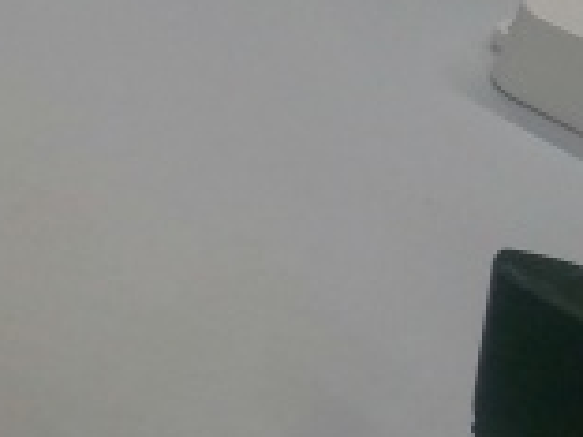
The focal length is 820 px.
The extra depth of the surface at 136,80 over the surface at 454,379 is 8 centimeters.
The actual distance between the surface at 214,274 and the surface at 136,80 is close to 10 centimeters.
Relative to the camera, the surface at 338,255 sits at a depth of 24 centimeters.
